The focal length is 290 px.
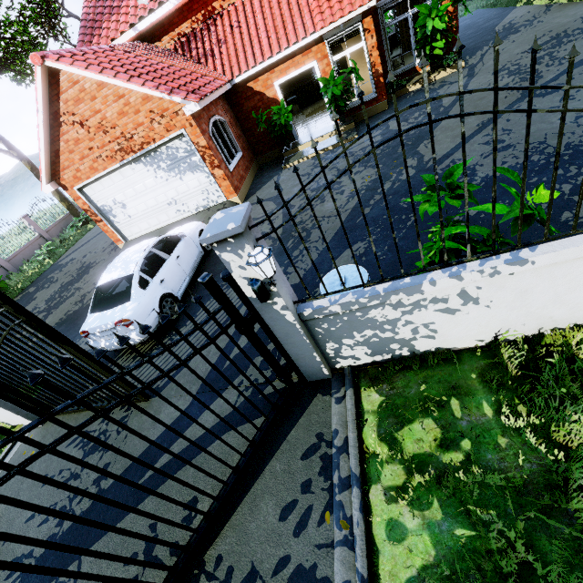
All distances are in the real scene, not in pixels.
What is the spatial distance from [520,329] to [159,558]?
15.8 feet

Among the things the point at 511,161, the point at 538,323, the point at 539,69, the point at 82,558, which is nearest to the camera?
the point at 538,323

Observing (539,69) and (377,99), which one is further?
(377,99)

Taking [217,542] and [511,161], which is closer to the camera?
[217,542]

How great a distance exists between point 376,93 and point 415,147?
482 centimetres

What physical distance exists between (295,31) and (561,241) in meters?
11.9

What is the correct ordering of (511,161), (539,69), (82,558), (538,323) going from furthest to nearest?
(539,69), (511,161), (82,558), (538,323)

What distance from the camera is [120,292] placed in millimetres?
6488

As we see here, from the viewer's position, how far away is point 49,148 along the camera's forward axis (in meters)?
9.82

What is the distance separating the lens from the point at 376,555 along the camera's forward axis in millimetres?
2600

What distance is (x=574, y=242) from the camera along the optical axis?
2.54 meters

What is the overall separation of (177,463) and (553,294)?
4.96m

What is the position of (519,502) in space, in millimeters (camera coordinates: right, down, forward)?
(1936, 1789, 2473)

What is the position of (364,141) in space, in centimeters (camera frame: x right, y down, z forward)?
(254, -518, 1008)

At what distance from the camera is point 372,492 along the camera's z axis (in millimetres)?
2945

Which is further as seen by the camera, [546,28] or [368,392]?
[546,28]

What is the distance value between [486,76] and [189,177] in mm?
10633

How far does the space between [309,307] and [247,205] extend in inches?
52.2

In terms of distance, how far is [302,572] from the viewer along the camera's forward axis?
2.71 meters

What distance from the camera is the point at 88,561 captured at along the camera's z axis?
358 centimetres

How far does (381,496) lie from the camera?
2.89m

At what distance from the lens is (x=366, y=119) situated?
2.05m

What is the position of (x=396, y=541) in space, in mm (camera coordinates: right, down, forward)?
(943, 2242, 2613)
